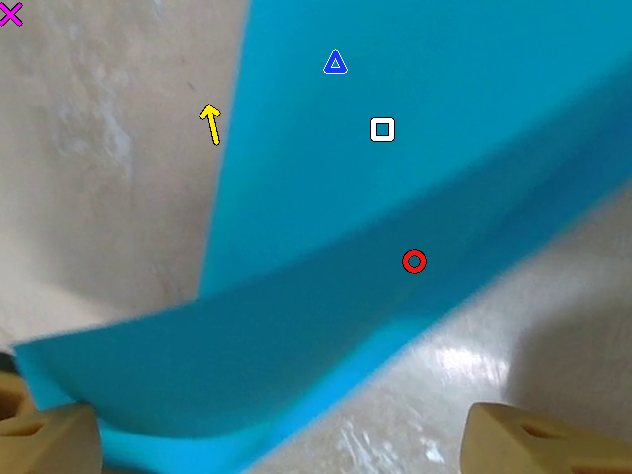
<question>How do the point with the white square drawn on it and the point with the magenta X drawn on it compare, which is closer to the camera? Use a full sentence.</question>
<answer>Checking the point with the white square drawn on it against the point with the magenta X drawn on it, the one with less depth is the point with the white square drawn on it.</answer>
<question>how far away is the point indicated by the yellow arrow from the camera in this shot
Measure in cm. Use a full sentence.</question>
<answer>The distance from the camera to the point indicated by the yellow arrow is 12.5 centimeters.</answer>
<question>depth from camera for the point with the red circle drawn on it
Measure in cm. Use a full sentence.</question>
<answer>The distance from the camera to the point with the red circle drawn on it comes out to 9.2 centimeters.</answer>
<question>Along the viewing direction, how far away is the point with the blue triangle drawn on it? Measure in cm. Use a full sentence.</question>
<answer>The depth of the point with the blue triangle drawn on it is 10.0 centimeters.</answer>
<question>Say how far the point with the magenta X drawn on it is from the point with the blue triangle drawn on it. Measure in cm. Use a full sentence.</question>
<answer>The distance from the point with the magenta X drawn on it to the point with the blue triangle drawn on it is 12.4 centimeters.</answer>
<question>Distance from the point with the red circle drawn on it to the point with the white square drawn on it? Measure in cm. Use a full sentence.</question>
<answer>Straight-line distance, the point with the white square drawn on it to the point with the red circle drawn on it: 2.5 centimeters.</answer>
